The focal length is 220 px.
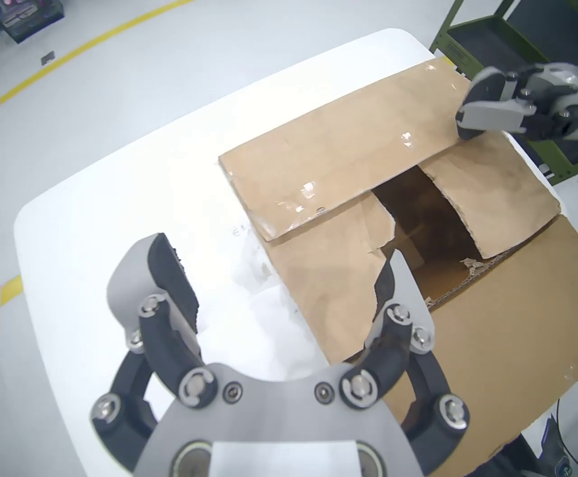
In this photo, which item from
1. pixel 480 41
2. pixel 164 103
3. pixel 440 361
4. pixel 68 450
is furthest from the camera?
pixel 164 103

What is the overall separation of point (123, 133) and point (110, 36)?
0.945 metres

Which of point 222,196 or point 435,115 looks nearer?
point 435,115

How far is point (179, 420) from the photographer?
5.3cm

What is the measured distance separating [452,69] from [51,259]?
2.293 feet

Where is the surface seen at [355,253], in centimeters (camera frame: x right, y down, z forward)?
(6.9, 1.1, 20.0)

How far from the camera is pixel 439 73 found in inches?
9.69

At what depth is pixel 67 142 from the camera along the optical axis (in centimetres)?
116.9

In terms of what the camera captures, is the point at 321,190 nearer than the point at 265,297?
Yes

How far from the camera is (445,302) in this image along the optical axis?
19.0cm

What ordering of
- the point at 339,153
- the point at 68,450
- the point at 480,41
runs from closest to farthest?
the point at 339,153, the point at 68,450, the point at 480,41

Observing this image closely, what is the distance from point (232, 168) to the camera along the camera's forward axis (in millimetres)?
225

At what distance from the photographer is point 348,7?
1.399m

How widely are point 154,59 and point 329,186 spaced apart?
1.787 metres

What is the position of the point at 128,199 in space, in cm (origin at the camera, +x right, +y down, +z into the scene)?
(-29.0, -7.9, 39.8)

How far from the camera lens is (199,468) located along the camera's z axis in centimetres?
4.9

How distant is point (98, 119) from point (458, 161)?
1.727 meters

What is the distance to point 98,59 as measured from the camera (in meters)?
1.325

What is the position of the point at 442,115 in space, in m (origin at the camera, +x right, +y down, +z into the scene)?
(0.177, -0.138, 0.225)

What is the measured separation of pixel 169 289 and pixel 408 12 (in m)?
2.308

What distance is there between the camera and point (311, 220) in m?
0.205

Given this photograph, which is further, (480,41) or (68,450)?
(480,41)

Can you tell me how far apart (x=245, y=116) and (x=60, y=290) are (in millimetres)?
474
